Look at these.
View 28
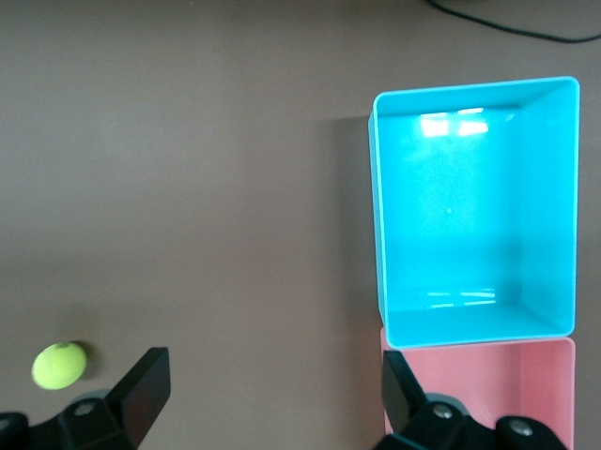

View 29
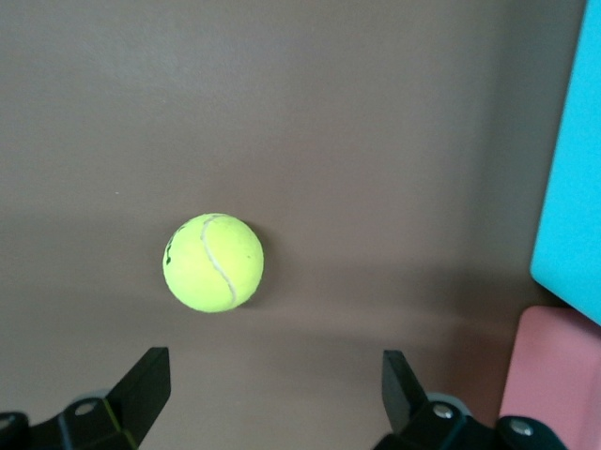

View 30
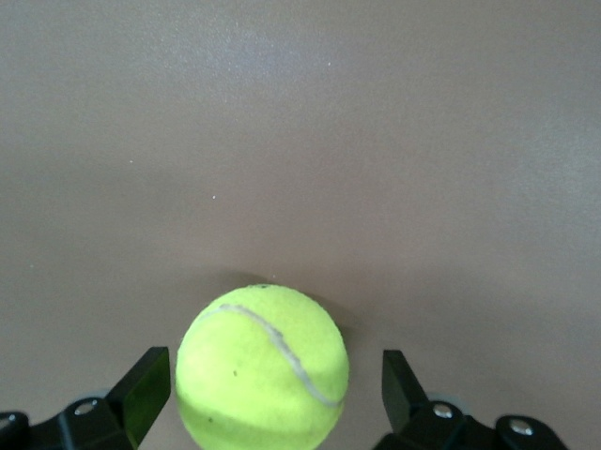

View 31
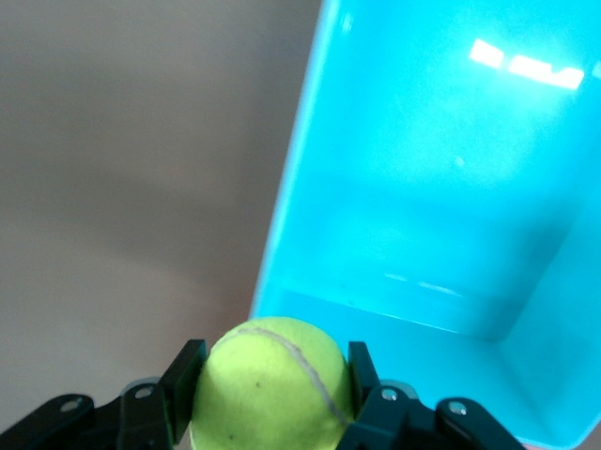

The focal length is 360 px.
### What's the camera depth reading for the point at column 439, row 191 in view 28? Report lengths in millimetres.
Roughly 535mm

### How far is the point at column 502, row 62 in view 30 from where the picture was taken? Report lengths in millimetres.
Roughly 147mm

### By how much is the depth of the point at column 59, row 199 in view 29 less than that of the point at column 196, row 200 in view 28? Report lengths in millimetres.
267mm

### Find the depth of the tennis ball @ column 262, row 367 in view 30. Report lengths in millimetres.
Roughly 123mm

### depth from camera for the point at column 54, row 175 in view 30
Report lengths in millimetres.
Roughly 164mm

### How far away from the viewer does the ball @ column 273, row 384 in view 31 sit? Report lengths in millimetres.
Roughly 124mm

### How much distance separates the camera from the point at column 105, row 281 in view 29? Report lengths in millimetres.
Roughly 285mm

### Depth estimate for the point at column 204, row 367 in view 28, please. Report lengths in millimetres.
Roughly 576mm

